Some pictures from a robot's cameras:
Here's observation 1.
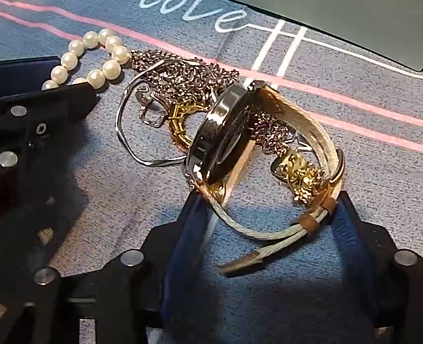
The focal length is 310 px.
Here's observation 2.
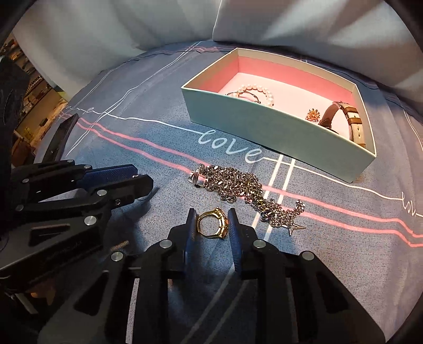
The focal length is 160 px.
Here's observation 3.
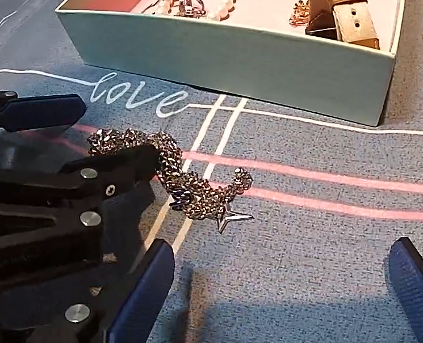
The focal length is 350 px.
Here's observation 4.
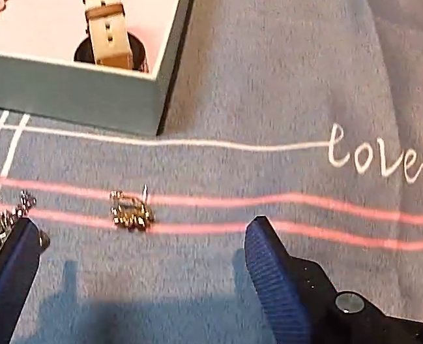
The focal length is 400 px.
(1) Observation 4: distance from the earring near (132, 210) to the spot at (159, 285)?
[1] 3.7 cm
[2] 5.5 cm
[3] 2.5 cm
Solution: [1] 3.7 cm
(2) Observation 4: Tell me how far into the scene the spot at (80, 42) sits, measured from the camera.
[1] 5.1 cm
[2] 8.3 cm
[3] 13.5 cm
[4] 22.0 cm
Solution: [4] 22.0 cm
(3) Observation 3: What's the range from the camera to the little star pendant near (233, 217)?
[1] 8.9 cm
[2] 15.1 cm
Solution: [2] 15.1 cm
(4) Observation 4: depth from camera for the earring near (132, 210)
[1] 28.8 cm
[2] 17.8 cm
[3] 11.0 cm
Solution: [2] 17.8 cm
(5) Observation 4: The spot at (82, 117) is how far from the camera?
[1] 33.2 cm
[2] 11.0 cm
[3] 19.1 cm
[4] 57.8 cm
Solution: [3] 19.1 cm
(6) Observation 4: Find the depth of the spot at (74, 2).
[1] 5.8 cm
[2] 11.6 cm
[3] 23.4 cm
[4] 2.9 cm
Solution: [3] 23.4 cm
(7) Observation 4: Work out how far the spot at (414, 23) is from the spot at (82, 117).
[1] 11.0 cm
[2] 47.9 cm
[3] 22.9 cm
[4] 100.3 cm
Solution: [3] 22.9 cm
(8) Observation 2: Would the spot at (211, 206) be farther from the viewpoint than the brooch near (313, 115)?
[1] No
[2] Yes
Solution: [1] No
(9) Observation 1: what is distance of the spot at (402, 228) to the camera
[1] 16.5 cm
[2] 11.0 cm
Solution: [2] 11.0 cm
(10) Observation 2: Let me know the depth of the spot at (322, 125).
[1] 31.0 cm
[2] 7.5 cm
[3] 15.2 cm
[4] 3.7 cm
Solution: [3] 15.2 cm
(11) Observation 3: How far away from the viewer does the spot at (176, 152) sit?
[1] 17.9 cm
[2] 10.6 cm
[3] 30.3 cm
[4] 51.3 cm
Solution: [1] 17.9 cm
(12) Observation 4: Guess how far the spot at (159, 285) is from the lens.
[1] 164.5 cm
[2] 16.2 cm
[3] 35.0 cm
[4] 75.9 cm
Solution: [2] 16.2 cm
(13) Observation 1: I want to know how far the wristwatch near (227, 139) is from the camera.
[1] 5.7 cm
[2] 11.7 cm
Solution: [2] 11.7 cm
